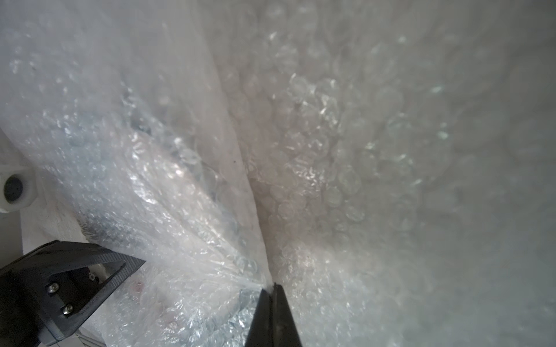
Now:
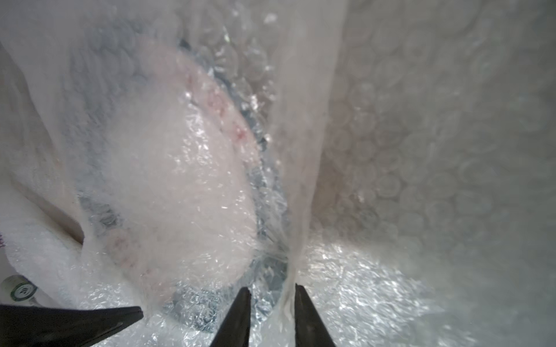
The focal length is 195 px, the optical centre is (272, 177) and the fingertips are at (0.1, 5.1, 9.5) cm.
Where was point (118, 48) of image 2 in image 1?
[85, 142]
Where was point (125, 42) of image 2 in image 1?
[89, 137]
